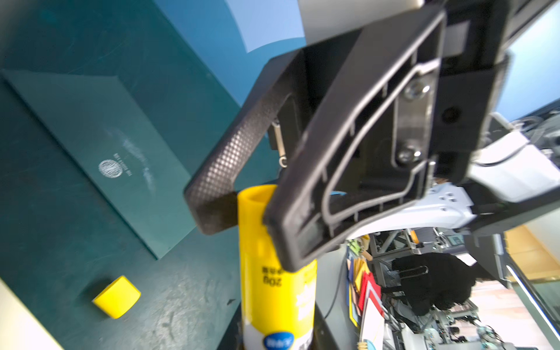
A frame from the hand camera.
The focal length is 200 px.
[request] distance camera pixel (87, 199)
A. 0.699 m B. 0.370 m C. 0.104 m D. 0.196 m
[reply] D.
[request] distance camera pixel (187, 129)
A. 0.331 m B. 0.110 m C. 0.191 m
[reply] A.
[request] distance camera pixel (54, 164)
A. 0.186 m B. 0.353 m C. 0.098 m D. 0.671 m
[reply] A.
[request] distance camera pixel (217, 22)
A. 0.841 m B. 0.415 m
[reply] B.
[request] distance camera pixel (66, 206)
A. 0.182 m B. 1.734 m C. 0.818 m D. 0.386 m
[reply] A.
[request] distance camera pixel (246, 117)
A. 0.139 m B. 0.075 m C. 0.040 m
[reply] B.
